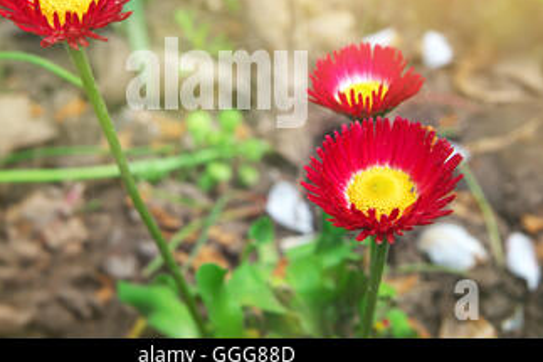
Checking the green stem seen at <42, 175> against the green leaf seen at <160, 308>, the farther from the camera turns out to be the green stem.
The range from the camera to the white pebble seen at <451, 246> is 30.2 centimeters.
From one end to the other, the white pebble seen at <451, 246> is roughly 2.2 centimeters.
